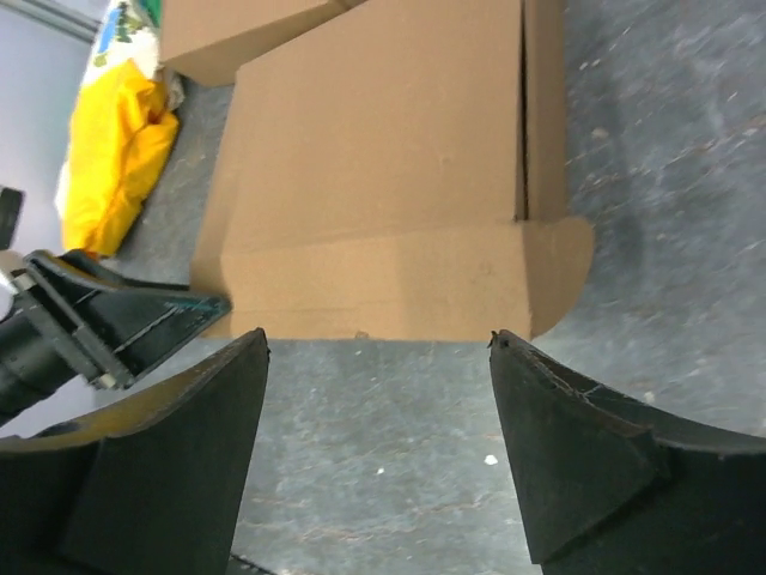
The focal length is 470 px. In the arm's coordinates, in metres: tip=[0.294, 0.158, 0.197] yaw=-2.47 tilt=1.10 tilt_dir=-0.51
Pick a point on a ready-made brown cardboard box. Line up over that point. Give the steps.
Ready-made brown cardboard box: at (387, 204)
Spot straight below the gripper: (552, 335)
Error right in the image ≈ -0.062 m
Error up in the image ≈ 0.075 m
Image right, in the arm's axes = (cos(yaw), sin(yaw)) = (cos(-2.47), sin(-2.47)) = (-0.783, -0.622)
Image up, in the arm's axes = (-sin(yaw), cos(yaw)) = (0.622, -0.783)
Move = error right × image right + error up × image up = -0.062 × (-0.783, -0.622) + 0.075 × (0.622, -0.783) = (0.095, -0.020) m
New position = tip + move = (0.294, 0.158) + (0.095, -0.020) = (0.389, 0.138) m
Distance to move = √(0.095² + (-0.020)²) = 0.097 m
Already lined up (within 0.02 m)? 0.097 ≥ 0.02, so no
